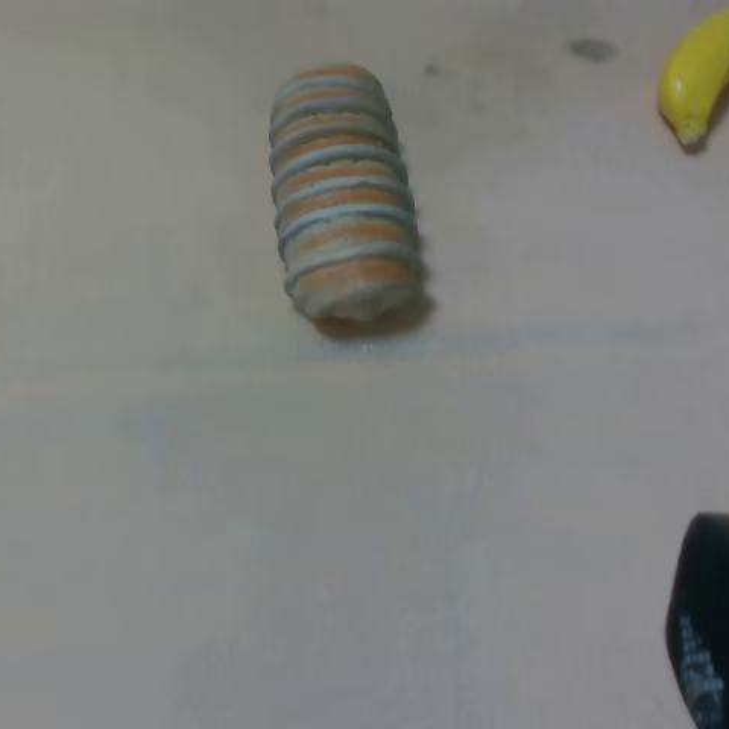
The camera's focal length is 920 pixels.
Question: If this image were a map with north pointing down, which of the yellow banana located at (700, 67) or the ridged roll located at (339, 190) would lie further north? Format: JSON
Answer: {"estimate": "the ridged roll"}

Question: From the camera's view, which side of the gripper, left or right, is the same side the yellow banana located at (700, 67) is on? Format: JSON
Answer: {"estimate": "right"}

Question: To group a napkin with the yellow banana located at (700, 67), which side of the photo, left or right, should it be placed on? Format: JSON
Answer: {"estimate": "right"}

